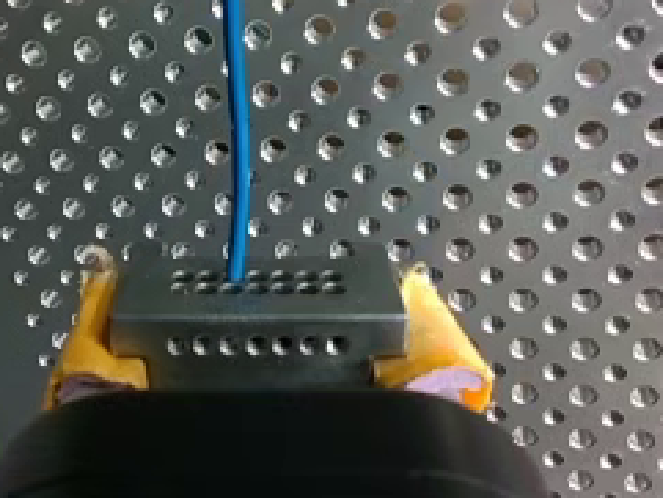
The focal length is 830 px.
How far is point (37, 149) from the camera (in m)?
0.305
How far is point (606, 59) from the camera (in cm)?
24.8
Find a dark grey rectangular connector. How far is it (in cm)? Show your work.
Pixel: (290, 328)
Edge pixels: (110, 325), (404, 314)
Apparent size = √((404 - 110)² + (325 - 314)²) = 294 px
True size ≈ 4.0 cm
Distance from the camera = focal length · true size / apparent size = 830 · 4.0 / 294 = 11.3 cm
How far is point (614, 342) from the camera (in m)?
0.288
